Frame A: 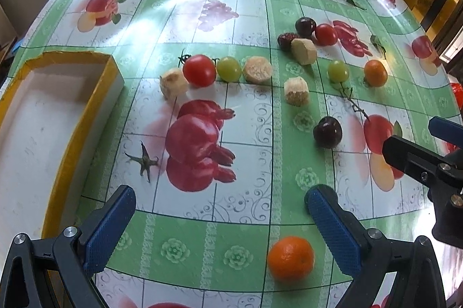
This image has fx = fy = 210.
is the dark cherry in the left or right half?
right
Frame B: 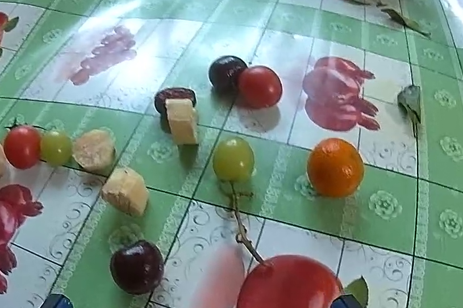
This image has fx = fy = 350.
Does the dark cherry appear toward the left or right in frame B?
left
